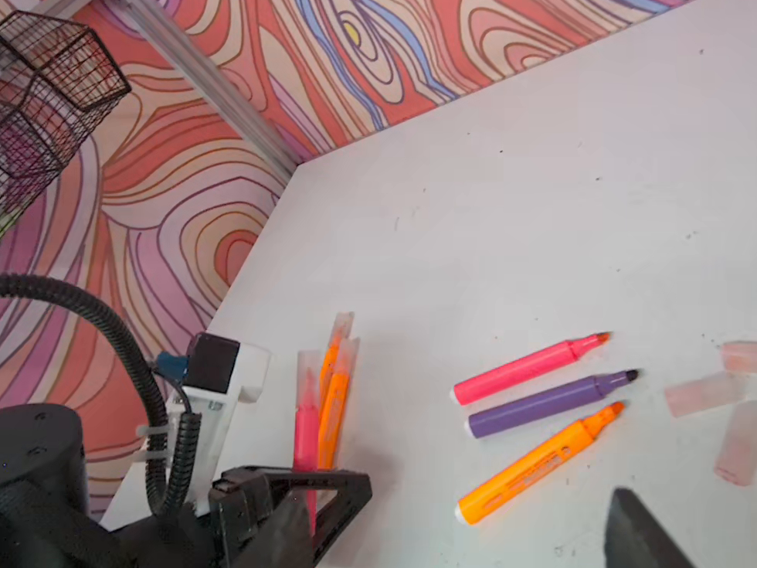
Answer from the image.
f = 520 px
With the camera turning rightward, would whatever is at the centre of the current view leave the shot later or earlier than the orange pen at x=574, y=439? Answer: Earlier.
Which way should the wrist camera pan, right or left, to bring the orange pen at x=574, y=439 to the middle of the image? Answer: Right.
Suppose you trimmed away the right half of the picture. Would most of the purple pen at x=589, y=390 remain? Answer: No.
